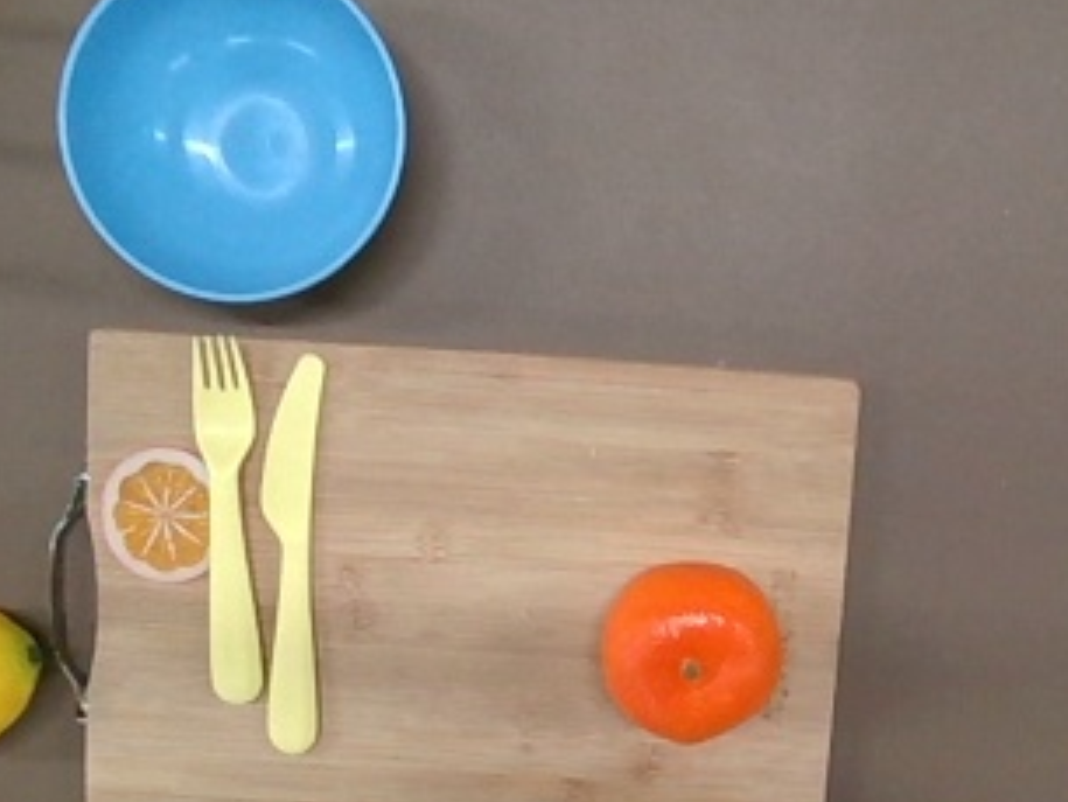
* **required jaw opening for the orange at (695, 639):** 2.8 in
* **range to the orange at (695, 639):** 21.1 in
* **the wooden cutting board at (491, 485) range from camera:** 22.9 in
